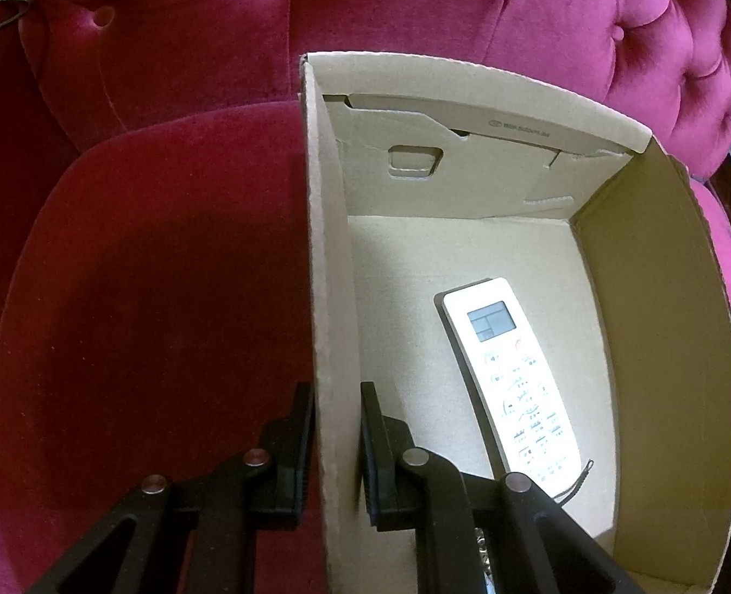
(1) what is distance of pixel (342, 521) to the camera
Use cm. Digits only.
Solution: 6.2
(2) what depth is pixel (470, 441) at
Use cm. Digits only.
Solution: 17.0
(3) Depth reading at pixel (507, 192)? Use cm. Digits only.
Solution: 19.8
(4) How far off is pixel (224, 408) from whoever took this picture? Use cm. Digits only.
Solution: 16.2
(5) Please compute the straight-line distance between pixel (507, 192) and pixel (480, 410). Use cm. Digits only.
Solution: 13.7
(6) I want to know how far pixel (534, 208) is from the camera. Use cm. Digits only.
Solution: 21.5
